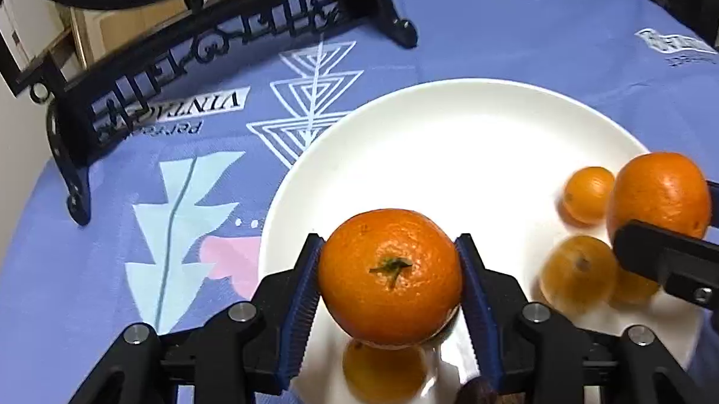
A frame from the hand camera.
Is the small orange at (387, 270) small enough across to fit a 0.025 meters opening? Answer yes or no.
no
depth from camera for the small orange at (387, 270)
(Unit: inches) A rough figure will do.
It's 4 inches away.
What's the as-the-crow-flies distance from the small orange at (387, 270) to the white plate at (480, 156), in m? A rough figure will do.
My estimate is 0.17 meters.
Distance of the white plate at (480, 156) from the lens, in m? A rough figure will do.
Estimated at 0.25 meters.
